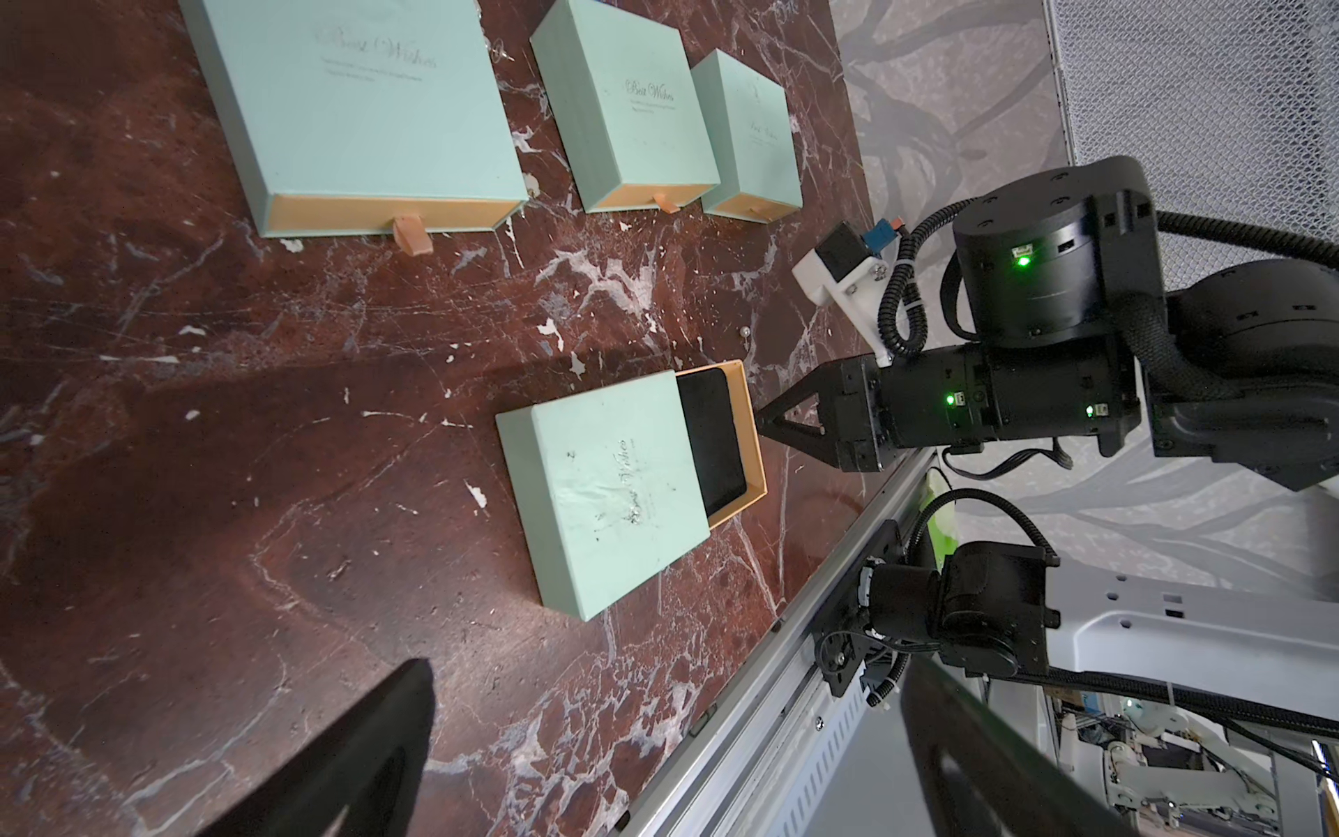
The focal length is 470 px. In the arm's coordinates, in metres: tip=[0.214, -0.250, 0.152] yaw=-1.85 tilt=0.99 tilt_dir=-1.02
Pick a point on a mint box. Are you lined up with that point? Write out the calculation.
Mint box: pixel (741, 100)
Where the gripper would land if lowered vertically: (422, 601)
Gap right in the picture ≈ 0.174 m
Gap up in the picture ≈ 0.310 m
Picture right, in the arm's axes = (cos(yaw), sin(yaw)) = (cos(-1.85), sin(-1.85)) = (-0.276, -0.961)
Picture up, in the arm's axes = (-sin(yaw), cos(yaw)) = (0.961, -0.276)
Move = gap right × picture right + gap up × picture up = 0.174 × (-0.276, -0.961) + 0.310 × (0.961, -0.276) = (0.250, -0.253) m
Target = tip + move = (0.214, -0.250) + (0.250, -0.253) = (0.464, -0.503) m
Length of the move = √(0.250² + (-0.253)²) = 0.356 m
Lined up (within 0.02 m)? 0.356 ≥ 0.02, so no
